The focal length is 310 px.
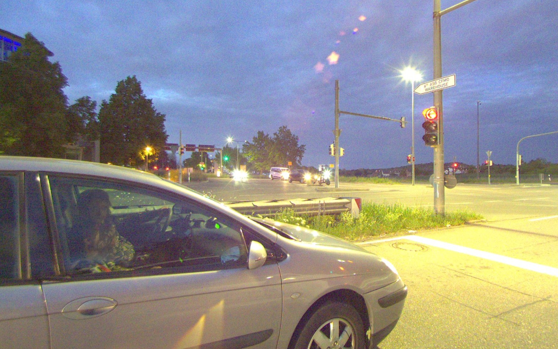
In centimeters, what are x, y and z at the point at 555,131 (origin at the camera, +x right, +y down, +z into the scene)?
(3046, -453, 3365)

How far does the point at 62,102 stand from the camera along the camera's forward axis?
25847mm

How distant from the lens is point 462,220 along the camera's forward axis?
30.0 ft

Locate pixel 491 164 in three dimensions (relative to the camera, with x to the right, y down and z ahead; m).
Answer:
(26.31, -1.17, 37.98)

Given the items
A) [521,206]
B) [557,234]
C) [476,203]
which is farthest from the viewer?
[476,203]

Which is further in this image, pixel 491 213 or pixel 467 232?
pixel 491 213

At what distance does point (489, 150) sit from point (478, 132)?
13.1 metres

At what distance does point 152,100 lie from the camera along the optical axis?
140 feet

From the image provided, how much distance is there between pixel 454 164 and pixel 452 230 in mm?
45726

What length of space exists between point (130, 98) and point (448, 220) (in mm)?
40562

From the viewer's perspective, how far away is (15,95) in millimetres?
24488

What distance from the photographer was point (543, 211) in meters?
11.8

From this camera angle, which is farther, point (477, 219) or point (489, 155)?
point (489, 155)

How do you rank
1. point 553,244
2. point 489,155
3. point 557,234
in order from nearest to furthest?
point 553,244 < point 557,234 < point 489,155

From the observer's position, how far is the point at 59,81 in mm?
28117

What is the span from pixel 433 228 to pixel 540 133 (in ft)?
123

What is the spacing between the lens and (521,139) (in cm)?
3604

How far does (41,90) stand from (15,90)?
185 cm

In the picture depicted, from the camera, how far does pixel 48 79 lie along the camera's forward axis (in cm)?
2602

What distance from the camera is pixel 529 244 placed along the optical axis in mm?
6481

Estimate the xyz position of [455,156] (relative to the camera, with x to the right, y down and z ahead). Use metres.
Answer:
(27.23, -2.69, 47.54)

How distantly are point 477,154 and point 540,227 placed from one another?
47.7 metres
